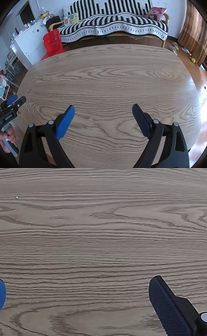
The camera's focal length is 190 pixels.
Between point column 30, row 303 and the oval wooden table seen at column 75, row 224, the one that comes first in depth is point column 30, row 303.
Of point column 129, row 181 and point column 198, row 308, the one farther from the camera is point column 129, row 181.
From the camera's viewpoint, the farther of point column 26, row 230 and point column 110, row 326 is point column 26, row 230.
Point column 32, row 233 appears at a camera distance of 275 mm.
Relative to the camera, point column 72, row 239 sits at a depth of 277 mm.
